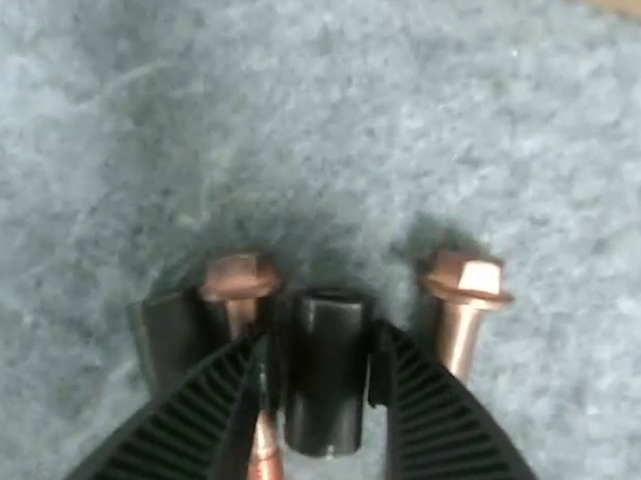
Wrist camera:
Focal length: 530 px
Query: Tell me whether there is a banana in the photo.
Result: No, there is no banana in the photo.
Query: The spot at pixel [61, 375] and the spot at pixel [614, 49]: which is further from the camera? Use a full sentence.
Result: Comparing the spot at pixel [614, 49] and the spot at pixel [61, 375], the more distant object is the spot at pixel [61, 375].
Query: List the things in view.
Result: In view are two copper-colored flanged bolts, a black cylinder, another dark piece, two dark gripper fingers and a mottled gray surface.
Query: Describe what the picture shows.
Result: A gripper with dark ridged fingers is positioned around a black cylindrical part, with copper-colored bolts nearby on a mottled gray surface.
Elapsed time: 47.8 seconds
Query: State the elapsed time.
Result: The elapsed time is 47.8 seconds.
